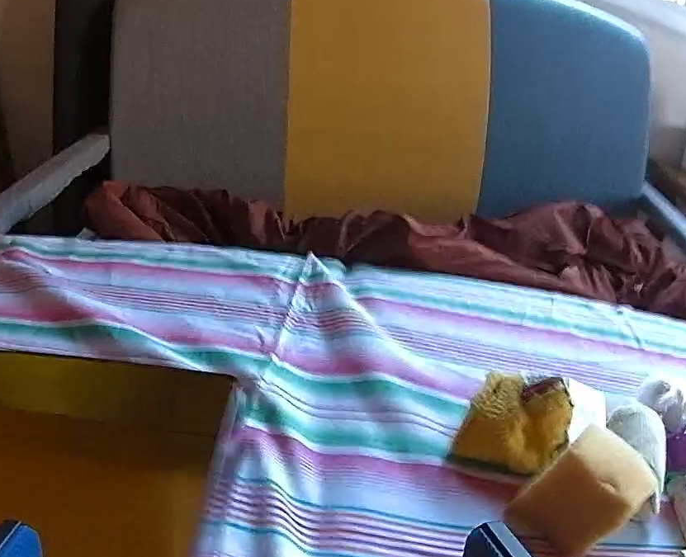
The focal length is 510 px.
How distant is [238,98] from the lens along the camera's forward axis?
36.51 inches

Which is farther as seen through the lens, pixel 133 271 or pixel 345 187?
pixel 345 187

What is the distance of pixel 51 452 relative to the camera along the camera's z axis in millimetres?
262

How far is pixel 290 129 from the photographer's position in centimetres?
94.0

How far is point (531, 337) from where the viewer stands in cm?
42.2

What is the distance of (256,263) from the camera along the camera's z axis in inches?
18.73

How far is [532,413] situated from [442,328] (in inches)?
5.60

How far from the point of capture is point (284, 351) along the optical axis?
1.197 feet

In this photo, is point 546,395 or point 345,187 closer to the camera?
point 546,395

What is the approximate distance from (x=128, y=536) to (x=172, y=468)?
0.051 m

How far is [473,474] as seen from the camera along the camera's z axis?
0.930 feet

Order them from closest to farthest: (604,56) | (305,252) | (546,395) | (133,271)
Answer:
1. (546,395)
2. (133,271)
3. (305,252)
4. (604,56)

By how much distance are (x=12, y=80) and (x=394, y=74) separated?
103.2cm

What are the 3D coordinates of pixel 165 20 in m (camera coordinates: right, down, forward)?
(-0.326, -0.543, 0.896)

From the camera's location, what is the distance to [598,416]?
0.996ft

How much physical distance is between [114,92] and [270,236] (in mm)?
647

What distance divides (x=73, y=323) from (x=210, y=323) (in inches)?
4.53

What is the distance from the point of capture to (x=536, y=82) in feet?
2.915

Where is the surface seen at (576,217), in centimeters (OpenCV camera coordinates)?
(32.1, -9.4, 64.4)

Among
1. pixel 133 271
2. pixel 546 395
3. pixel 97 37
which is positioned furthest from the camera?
pixel 97 37

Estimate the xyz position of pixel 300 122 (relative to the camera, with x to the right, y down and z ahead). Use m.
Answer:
(-0.072, -0.298, 0.934)

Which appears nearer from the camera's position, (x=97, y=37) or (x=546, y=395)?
(x=546, y=395)

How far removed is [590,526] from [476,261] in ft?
1.053
